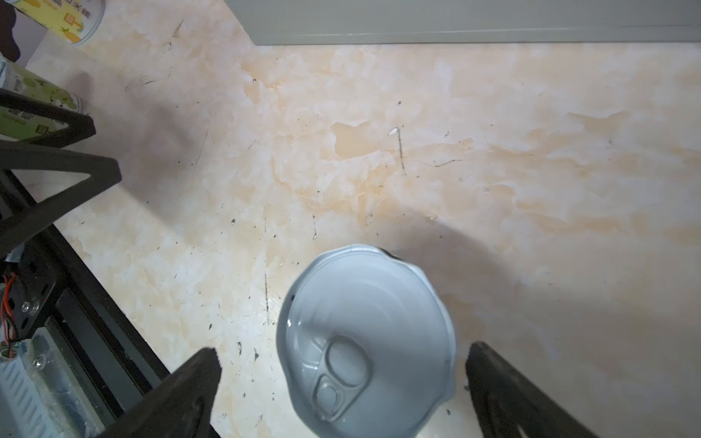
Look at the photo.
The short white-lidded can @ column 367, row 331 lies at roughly 11 cm from the camera.
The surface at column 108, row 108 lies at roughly 29 cm from the camera.
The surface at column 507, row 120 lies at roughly 17 cm from the camera.
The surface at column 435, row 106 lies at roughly 18 cm from the camera.
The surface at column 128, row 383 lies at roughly 21 cm from the camera.
